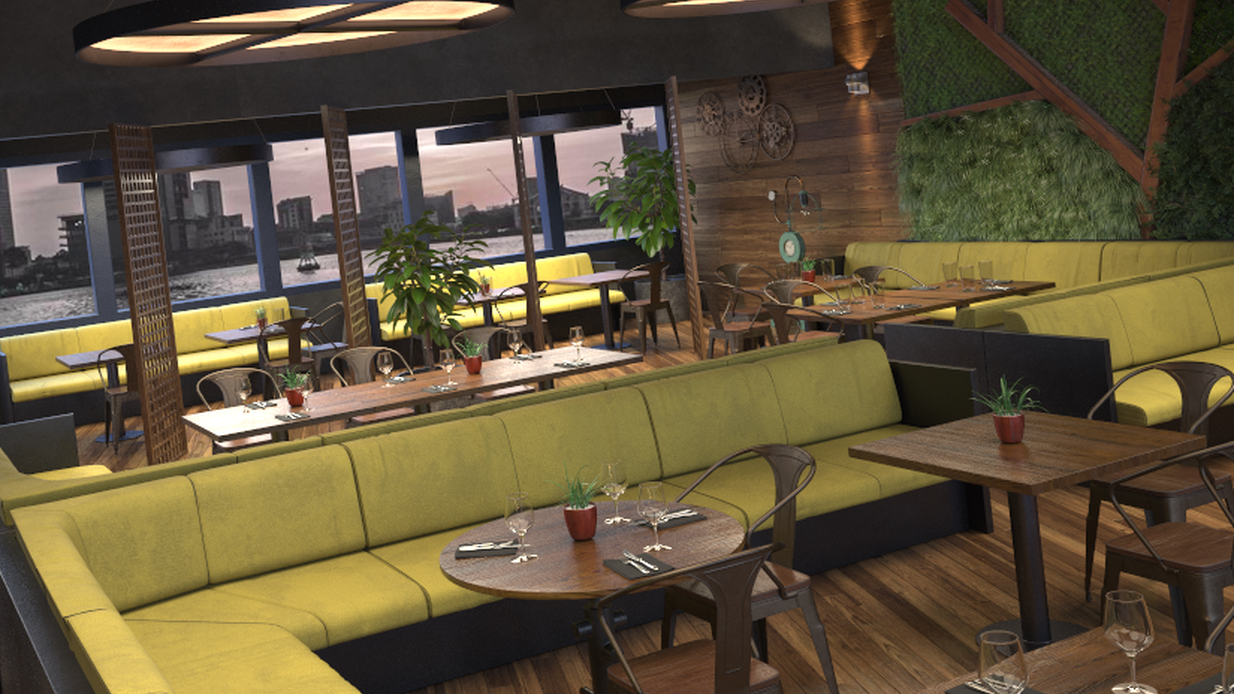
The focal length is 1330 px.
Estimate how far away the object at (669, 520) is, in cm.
452.4
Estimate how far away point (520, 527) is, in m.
4.224
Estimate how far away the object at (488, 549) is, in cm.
441.9
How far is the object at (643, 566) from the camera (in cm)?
407.7
